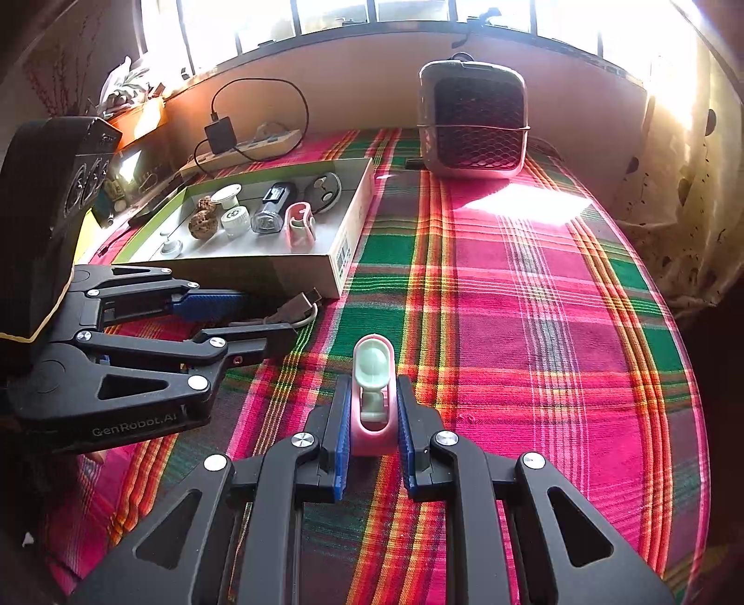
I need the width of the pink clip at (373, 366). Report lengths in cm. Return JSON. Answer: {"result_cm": 1.7}
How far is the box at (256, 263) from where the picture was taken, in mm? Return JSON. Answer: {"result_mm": 162}
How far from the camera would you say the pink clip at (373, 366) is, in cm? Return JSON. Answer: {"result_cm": 11.2}
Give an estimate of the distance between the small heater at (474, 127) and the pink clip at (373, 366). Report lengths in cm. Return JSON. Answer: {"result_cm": 24.8}
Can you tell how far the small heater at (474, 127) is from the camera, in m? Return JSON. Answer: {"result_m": 0.221}
